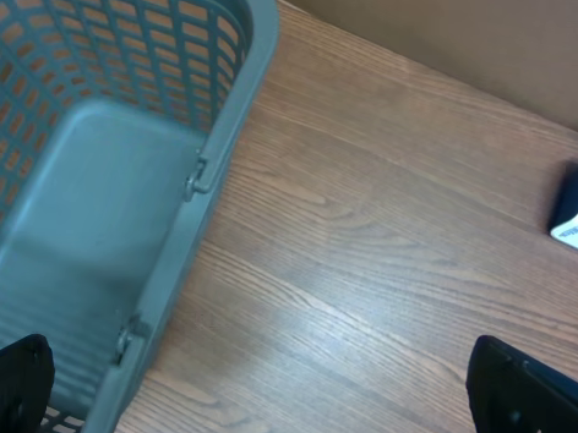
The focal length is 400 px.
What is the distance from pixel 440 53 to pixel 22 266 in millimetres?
628

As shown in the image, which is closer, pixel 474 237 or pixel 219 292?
pixel 219 292

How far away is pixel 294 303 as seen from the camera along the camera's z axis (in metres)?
0.50

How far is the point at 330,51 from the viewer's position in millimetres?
597

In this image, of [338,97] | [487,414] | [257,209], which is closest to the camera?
[487,414]

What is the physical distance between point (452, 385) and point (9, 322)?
517 millimetres

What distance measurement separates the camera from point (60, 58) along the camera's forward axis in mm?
424

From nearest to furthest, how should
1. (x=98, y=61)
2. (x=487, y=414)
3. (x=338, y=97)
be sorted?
(x=487, y=414) → (x=98, y=61) → (x=338, y=97)

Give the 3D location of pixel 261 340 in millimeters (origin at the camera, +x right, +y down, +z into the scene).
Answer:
(-35, 153, 486)

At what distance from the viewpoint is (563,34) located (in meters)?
0.49

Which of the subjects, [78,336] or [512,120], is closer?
[78,336]

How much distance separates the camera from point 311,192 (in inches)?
21.26

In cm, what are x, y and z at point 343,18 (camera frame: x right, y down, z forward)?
(7.9, -29.4, 59.9)

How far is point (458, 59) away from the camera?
1.898 ft

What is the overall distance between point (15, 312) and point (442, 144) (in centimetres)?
59.7

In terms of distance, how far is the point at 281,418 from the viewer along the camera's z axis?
467mm

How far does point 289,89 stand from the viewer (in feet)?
1.89

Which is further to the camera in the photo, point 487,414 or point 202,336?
point 202,336

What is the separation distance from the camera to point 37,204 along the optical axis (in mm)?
481

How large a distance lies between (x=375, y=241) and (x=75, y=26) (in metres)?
0.42

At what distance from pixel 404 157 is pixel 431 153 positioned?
0.04 metres

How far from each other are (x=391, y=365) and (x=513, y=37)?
17.07 inches

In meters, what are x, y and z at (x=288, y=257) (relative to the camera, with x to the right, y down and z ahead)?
(-0.002, 0.053, 0.515)
